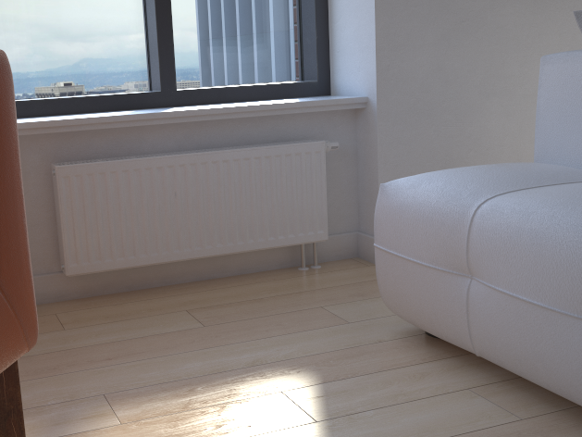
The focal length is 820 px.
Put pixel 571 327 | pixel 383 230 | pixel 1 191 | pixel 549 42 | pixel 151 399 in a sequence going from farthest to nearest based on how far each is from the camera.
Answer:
pixel 549 42 → pixel 383 230 → pixel 151 399 → pixel 571 327 → pixel 1 191

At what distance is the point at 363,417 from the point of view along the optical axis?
5.70 feet

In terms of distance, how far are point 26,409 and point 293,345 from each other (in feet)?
2.34

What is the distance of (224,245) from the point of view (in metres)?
2.78

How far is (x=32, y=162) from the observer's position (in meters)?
2.58

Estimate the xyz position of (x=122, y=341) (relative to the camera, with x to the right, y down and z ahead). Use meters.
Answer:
(-0.47, 0.34, 2.26)

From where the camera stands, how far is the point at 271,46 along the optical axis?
3.20 meters

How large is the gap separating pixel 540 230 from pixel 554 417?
38cm

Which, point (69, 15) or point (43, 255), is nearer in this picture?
point (43, 255)

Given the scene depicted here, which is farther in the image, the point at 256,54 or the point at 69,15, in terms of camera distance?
the point at 256,54

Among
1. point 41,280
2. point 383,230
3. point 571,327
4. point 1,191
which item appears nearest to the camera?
point 1,191

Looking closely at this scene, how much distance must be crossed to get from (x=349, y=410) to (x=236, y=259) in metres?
1.21

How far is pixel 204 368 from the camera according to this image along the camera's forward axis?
80.0 inches

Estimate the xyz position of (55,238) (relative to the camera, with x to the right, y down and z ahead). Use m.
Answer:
(-0.77, 0.07, 2.64)

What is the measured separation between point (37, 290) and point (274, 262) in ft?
2.78

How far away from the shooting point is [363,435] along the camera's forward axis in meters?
1.65

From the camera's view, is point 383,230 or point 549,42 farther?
point 549,42

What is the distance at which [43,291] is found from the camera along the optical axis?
2638 millimetres

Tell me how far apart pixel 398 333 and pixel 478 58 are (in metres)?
1.26

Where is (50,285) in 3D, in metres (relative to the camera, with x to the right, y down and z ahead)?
(-0.79, 0.22, 2.65)

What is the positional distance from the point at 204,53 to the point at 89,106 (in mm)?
522

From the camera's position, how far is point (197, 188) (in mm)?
2712

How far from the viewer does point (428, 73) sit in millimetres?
2972
